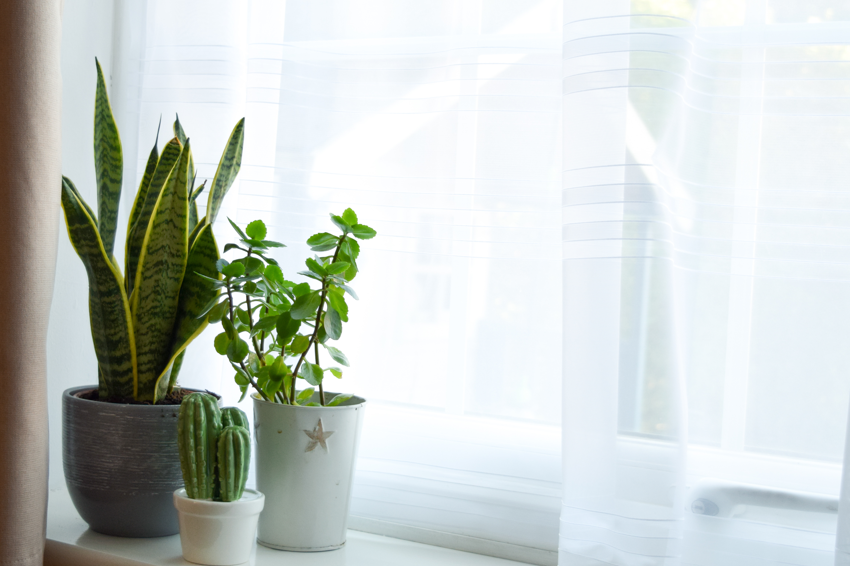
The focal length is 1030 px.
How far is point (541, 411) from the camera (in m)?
0.94
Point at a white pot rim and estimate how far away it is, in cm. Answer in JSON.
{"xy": [309, 408], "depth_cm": 90.3}
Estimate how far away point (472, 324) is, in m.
0.95
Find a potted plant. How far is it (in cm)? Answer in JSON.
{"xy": [140, 326], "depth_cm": 93.3}
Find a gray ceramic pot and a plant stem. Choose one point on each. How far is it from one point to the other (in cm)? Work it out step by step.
Gray ceramic pot: at (122, 465), depth: about 91.9 cm
Plant stem: at (318, 320), depth: about 89.7 cm
Difference across the image: about 21.8 cm
Depth difference = 91.9 - 89.7 = 2.2 cm
Straight-line distance = sqrt(difference across the image^2 + depth difference^2) = sqrt(21.8^2 + 2.2^2) = 21.9 cm
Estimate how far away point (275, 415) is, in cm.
91.7
